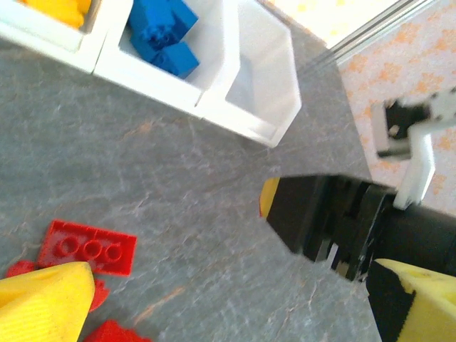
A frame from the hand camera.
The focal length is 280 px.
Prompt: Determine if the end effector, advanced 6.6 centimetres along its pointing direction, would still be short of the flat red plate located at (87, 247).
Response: Yep.

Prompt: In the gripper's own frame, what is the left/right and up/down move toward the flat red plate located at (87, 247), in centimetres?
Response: Move the gripper 10.6 centimetres to the left and 7.1 centimetres down.

